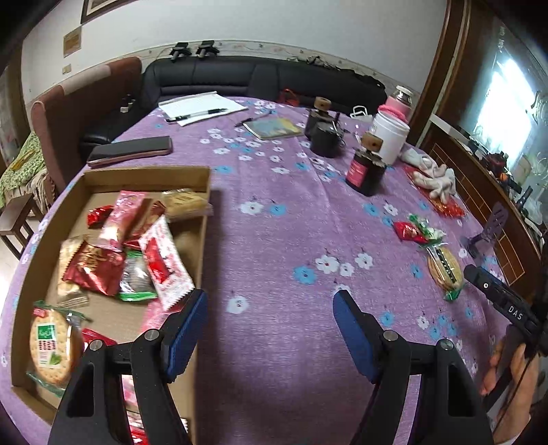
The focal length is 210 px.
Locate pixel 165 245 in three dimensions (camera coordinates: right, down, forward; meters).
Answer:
(-0.084, 0.008, 0.153)

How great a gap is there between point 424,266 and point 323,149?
27.0 cm

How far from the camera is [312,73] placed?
1.075 meters

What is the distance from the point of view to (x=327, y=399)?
134mm

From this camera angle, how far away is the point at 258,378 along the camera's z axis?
0.141 metres

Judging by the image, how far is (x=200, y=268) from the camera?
156mm

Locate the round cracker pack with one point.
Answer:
(51,345)

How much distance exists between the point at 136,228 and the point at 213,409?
198 millimetres

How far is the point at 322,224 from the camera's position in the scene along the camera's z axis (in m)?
0.257

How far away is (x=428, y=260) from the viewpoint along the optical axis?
24.7cm

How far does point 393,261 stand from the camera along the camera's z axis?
240 millimetres

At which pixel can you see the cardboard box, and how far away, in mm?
(144, 174), 227 mm

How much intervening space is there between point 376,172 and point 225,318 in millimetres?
284

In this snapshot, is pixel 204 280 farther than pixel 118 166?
No

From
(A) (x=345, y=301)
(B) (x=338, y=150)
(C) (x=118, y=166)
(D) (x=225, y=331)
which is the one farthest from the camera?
(B) (x=338, y=150)

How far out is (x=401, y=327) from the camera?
0.599 feet

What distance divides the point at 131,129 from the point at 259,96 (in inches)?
40.15

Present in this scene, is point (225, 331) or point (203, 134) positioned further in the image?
point (203, 134)

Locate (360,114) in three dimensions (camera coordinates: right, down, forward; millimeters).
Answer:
(613, -825, 1168)
